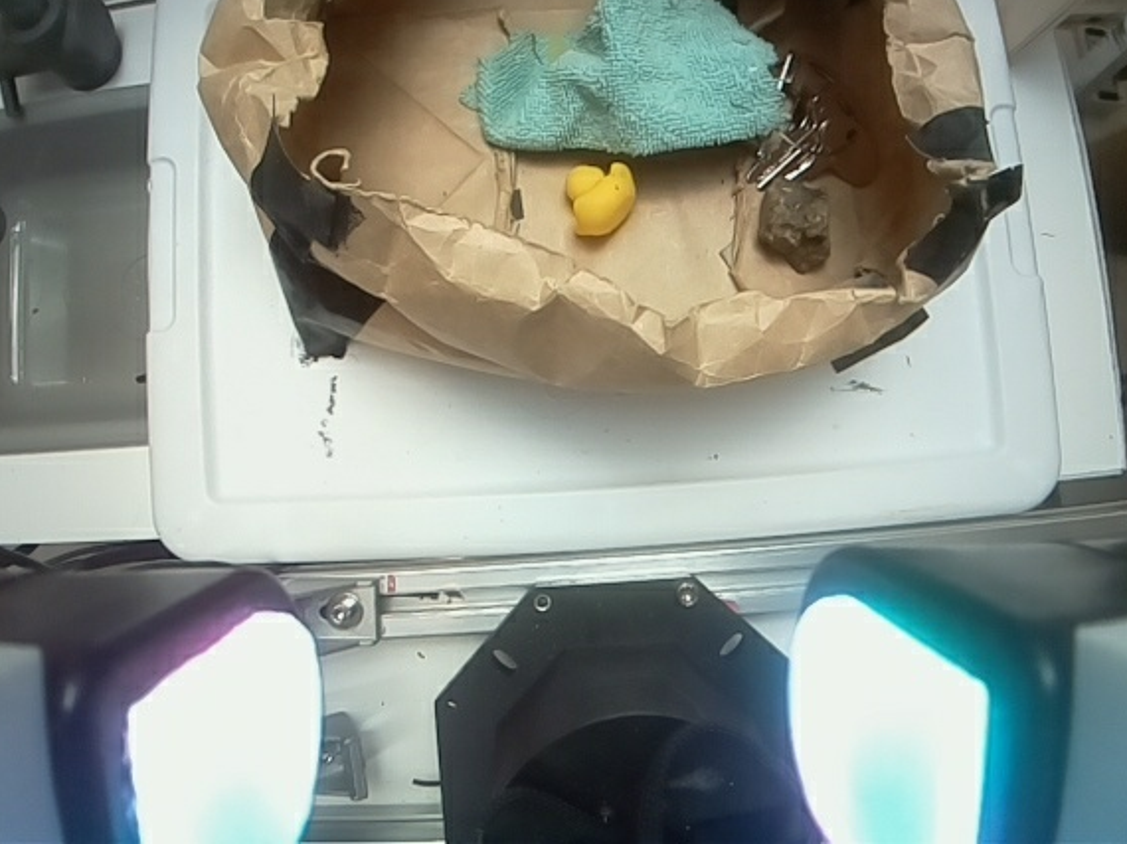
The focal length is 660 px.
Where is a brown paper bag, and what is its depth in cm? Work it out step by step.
Location: (380, 216)
Edges: (222, 142), (987, 142)
Size in pixels = 987 − 222 = 765 px
Actual size ≈ 23.1 cm
Distance = focal length × actual size ÷ size in pixels = 660 × 23.1 ÷ 765 = 19.9 cm
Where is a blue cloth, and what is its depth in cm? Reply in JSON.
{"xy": [663, 74], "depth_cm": 25.4}
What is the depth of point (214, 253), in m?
0.301
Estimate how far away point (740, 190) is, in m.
0.283
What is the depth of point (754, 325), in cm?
18.6
